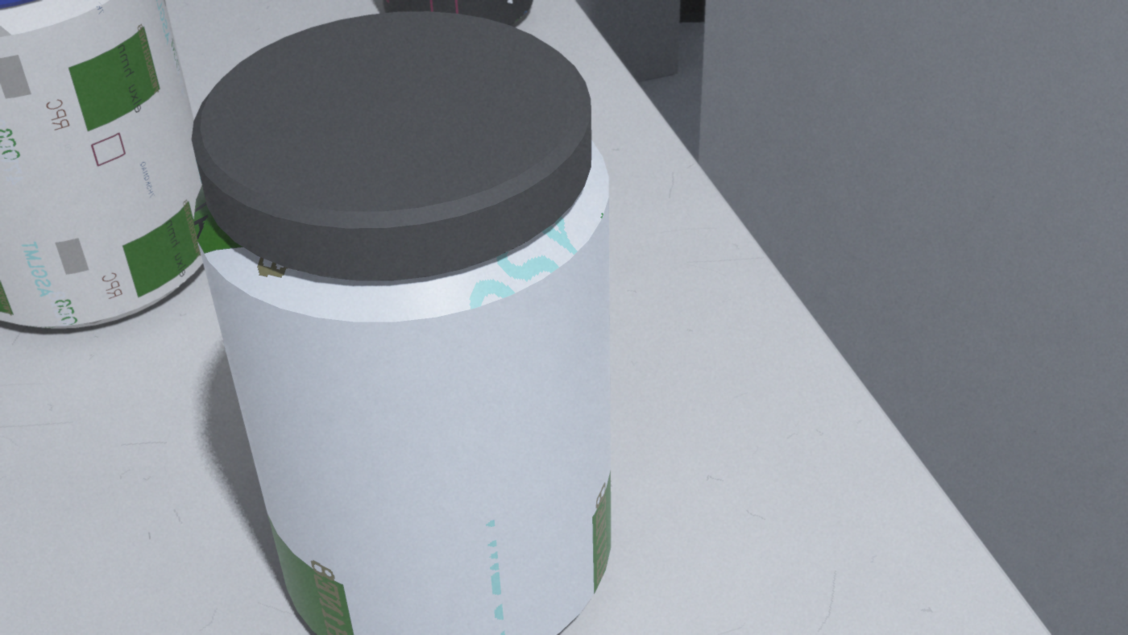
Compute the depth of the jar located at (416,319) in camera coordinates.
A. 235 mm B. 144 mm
A

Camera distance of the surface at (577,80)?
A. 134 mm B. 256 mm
B

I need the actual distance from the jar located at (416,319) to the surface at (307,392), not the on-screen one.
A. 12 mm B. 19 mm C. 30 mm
C

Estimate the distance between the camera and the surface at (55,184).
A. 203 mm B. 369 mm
B

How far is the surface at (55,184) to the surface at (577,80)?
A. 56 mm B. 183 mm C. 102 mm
B

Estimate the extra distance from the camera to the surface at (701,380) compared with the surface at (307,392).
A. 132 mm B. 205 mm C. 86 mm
A

